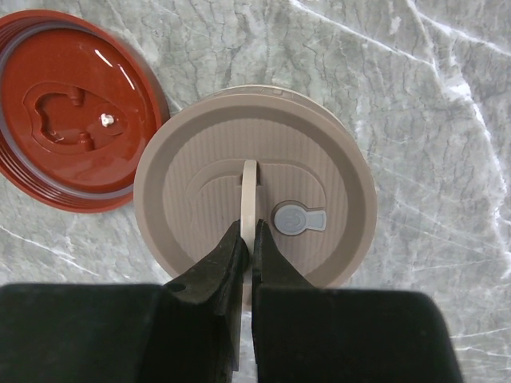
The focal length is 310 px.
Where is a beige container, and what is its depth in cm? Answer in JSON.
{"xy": [313, 167], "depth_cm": 14.3}
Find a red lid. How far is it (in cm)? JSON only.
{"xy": [84, 105], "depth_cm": 19.3}
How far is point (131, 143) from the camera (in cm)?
19.6
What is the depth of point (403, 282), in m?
0.239
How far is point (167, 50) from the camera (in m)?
0.184
